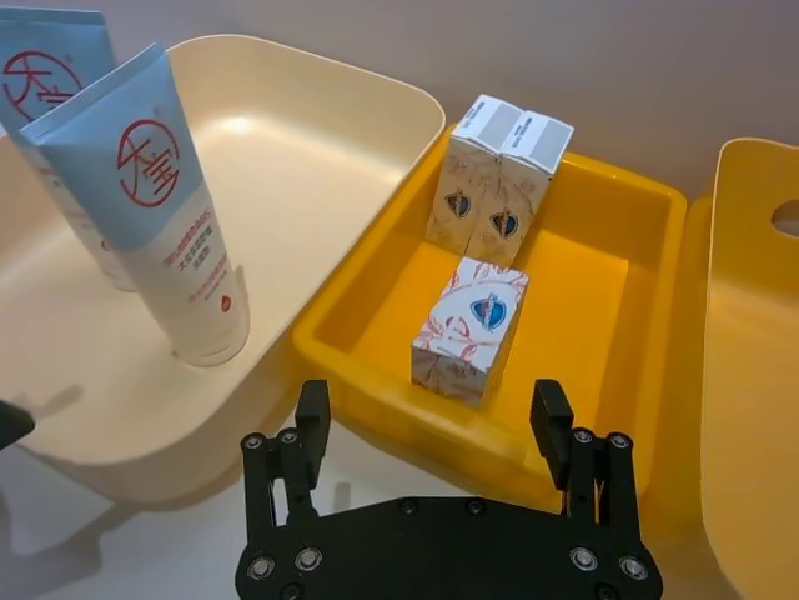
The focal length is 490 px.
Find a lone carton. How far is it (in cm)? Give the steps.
Pixel: (472, 326)
Opposite edges: (438, 392), (495, 265)
Apparent span = sqrt((495 - 438)^2 + (392 - 265)^2) = 139 px
Real span ≈ 6.7 cm
Depth = focal length * real span / apparent span = 490 * 6.7 / 139 = 23.6 cm
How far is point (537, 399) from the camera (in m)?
0.166
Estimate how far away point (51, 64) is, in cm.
23.9
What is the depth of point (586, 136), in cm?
36.7
